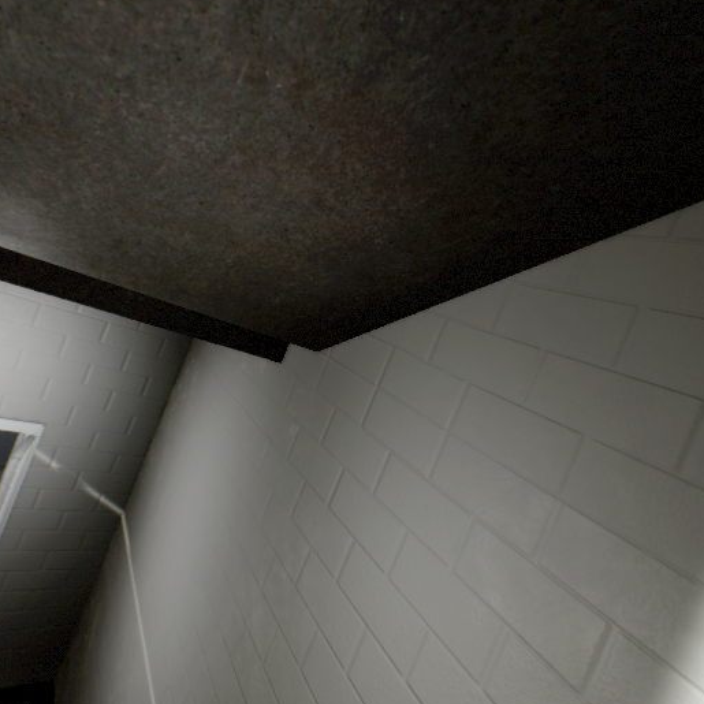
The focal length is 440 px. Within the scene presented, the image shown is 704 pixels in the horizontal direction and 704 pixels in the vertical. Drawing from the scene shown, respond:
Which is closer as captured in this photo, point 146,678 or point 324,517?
point 324,517

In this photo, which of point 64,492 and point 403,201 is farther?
point 64,492

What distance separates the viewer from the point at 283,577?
5.94 feet

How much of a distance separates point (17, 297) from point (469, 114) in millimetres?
3293

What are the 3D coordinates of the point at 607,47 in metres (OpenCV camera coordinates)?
(0.41, -0.49, 0.66)

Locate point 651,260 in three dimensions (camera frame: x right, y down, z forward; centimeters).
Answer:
(72, -22, 100)

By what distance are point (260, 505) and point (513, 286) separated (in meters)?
1.53

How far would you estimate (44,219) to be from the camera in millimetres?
1261

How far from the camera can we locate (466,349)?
4.51 ft

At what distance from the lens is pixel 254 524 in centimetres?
210

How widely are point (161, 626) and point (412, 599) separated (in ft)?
6.42

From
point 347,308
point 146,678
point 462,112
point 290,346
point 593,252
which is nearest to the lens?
point 462,112

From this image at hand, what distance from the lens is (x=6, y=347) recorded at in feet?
10.1

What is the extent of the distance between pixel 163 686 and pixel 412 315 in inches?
90.7

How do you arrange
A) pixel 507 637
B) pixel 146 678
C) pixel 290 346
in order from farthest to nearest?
pixel 146 678, pixel 290 346, pixel 507 637

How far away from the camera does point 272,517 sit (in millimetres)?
1997

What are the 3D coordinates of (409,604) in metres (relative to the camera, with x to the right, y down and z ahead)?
(0.17, 0.74, 1.29)

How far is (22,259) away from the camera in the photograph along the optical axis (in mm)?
1700

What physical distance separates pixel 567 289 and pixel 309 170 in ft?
2.44

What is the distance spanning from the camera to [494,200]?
1008mm

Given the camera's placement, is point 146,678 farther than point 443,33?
Yes

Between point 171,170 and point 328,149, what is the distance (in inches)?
14.9

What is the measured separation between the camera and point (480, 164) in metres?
0.91
